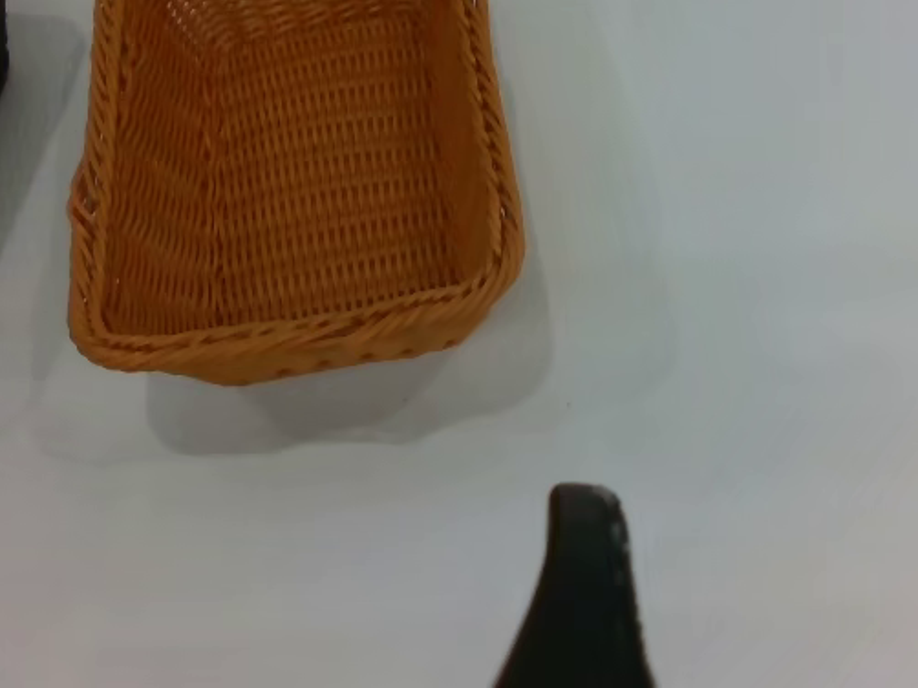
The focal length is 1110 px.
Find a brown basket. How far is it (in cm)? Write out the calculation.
Pixel: (293, 204)
Opposite edges: (90, 116), (501, 116)
Size in the image = 501 − 90 = 411 px
Physical size ≈ 19.9 cm
Depth = focal length × physical size ÷ size in the image = 1110 × 19.9 ÷ 411 = 53.7 cm
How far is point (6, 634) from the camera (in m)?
0.49
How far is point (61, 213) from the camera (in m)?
0.61
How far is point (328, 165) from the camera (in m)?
0.60
